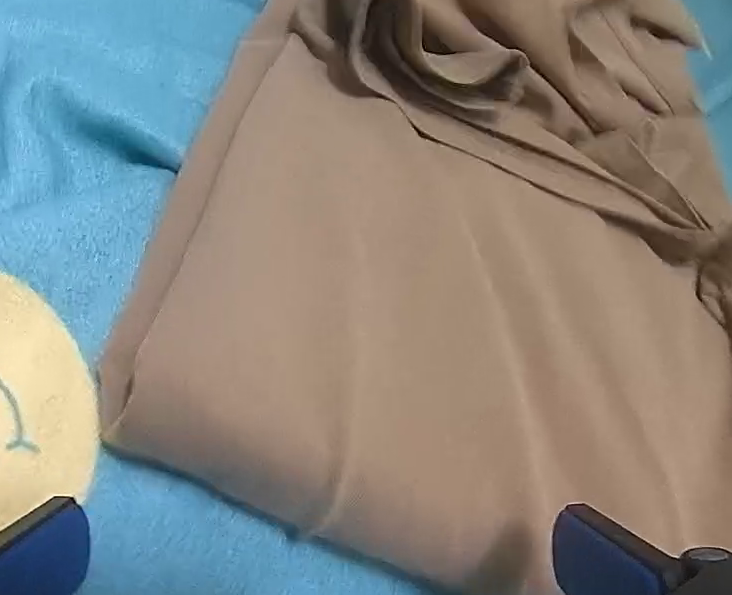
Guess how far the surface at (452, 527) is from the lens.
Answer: Roughly 18 cm from the viewpoint.
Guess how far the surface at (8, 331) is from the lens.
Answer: Roughly 16 cm from the viewpoint.
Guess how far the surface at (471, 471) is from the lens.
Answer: Roughly 19 cm from the viewpoint.
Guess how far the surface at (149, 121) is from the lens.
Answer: Roughly 20 cm from the viewpoint.
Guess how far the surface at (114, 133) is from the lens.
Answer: Roughly 20 cm from the viewpoint.
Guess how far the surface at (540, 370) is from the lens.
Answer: Roughly 22 cm from the viewpoint.
